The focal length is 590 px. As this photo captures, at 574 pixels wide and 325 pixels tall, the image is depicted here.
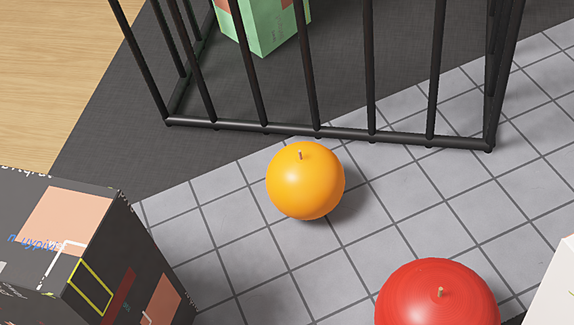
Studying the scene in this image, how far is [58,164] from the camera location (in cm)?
58.4

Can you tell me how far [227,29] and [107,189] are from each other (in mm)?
358

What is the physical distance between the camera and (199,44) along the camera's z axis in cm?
64.2

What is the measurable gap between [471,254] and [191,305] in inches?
8.74

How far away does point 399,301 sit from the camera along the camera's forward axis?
378 millimetres

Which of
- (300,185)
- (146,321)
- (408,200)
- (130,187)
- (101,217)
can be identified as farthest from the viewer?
(130,187)

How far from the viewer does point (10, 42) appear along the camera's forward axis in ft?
5.96

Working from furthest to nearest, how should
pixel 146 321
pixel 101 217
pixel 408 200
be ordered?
pixel 408 200 → pixel 146 321 → pixel 101 217

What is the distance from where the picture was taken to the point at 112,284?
0.34 meters

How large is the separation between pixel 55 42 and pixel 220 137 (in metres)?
1.41

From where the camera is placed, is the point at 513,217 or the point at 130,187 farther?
the point at 130,187

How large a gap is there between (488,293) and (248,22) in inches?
14.17

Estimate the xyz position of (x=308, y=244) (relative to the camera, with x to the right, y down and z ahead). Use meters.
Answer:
(0.018, 0.068, 0.491)

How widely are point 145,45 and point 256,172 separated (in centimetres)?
23.6

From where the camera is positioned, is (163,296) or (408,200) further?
(408,200)

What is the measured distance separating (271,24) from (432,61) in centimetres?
21.7

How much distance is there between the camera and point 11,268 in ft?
1.02

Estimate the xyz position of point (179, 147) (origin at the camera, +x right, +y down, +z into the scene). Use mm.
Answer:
(-105, -15, 576)

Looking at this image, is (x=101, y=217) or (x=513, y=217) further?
(x=513, y=217)

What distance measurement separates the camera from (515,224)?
476 mm

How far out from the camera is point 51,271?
1.006ft

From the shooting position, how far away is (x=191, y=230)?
0.52m

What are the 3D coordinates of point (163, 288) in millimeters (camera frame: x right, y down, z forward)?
(-85, 86, 405)
